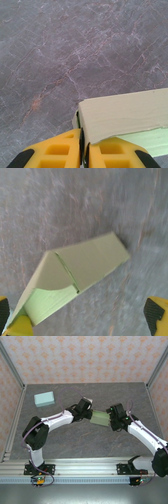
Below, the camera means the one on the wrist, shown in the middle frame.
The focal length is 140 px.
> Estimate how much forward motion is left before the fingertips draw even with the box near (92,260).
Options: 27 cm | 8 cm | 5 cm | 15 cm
5 cm
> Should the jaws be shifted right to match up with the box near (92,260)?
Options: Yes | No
Yes
